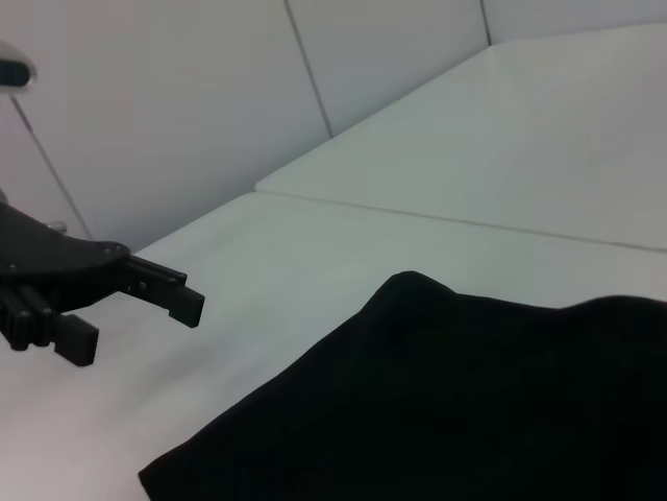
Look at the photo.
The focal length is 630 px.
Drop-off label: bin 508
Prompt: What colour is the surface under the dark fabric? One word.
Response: White

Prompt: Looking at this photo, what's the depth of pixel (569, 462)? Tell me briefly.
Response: Estimated at 30.9 cm.

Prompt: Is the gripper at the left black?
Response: Yes, the gripper at the left edge is black.

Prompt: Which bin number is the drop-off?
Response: Bin 508

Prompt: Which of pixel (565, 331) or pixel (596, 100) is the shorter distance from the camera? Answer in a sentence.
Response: It looks like pixel (565, 331) is nearer.

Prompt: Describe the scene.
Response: A large piece of black cloth lies on a white surface, taking up much of the lower right. A black robotic gripper reaches in from the left. Pale panels with dark seams stand in the background.

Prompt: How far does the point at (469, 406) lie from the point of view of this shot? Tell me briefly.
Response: Around 36.2 cm.

